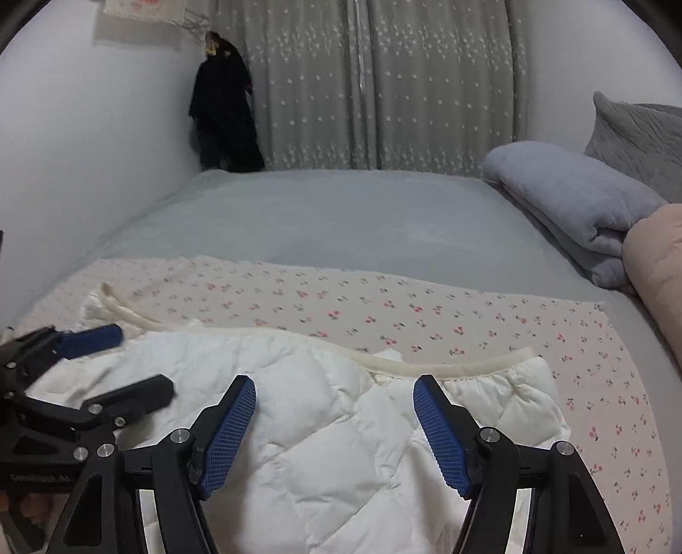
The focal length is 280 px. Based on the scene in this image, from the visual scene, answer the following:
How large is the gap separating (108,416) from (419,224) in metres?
0.648

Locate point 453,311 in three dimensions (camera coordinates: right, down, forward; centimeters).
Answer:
(14.8, 4.3, 34.7)

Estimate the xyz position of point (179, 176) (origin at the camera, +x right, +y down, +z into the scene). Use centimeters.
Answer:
(-117.2, -76.8, 173.1)

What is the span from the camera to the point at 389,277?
0.427m

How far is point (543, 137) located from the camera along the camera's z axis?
4.849ft

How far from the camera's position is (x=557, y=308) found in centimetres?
33.6

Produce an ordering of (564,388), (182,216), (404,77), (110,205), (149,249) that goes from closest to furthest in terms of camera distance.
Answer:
1. (564,388)
2. (149,249)
3. (182,216)
4. (110,205)
5. (404,77)

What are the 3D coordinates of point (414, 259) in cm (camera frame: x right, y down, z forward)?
(13.0, -3.2, 48.6)

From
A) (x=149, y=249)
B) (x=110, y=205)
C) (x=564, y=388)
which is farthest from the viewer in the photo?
(x=110, y=205)

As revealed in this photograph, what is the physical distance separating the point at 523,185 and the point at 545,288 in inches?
18.26

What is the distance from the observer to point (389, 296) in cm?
38.2

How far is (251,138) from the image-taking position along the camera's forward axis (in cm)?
192.3

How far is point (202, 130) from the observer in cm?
173.0

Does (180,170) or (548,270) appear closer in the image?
(548,270)

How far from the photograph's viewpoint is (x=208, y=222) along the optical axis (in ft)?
2.283

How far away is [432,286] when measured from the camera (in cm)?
40.0

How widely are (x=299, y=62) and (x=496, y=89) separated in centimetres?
147.2

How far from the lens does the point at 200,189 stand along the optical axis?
3.532 ft

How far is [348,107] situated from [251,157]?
83.9 centimetres

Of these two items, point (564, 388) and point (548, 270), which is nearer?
point (564, 388)

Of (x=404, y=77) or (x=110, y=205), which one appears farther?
(x=404, y=77)

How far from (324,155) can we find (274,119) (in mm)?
499

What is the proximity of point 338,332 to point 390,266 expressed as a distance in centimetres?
18.7
